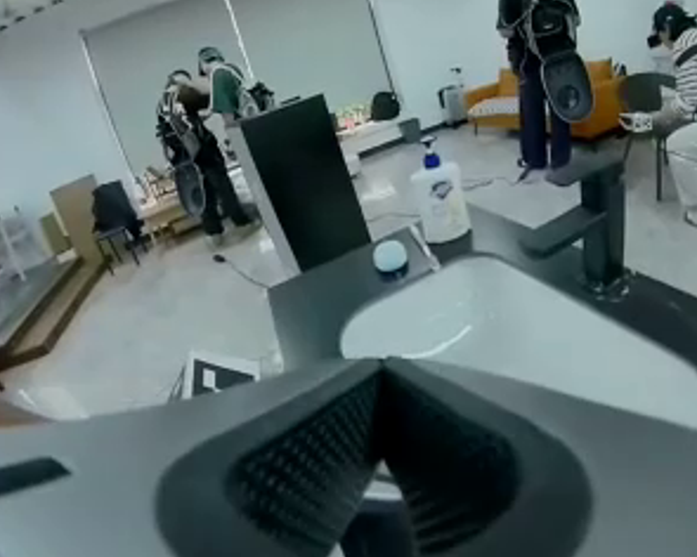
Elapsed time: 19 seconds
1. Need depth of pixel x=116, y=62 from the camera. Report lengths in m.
3.19 m
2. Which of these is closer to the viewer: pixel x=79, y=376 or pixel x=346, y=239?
pixel x=346, y=239
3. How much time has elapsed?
19 seconds have elapsed.
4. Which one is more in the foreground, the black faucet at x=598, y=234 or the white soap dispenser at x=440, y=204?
the black faucet
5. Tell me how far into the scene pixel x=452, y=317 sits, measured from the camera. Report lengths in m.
0.58 m
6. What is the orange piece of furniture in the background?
Sofa
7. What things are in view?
Sink, faucet, soap bottle, people, orange sofa, chairs
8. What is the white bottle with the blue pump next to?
It is next to the white sink basin.
